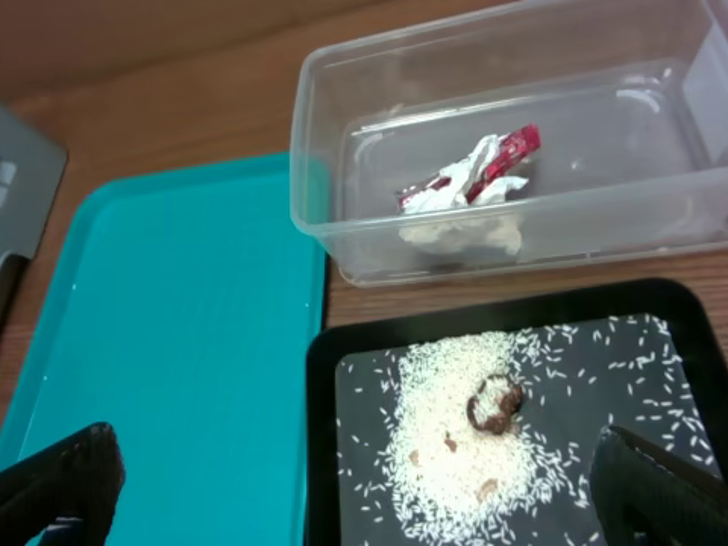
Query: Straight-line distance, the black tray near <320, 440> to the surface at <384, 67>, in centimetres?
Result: 32.0
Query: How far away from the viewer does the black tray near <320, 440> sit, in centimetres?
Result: 36.5
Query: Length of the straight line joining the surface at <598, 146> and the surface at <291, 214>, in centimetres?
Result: 27.5
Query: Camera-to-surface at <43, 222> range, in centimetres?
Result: 57.8
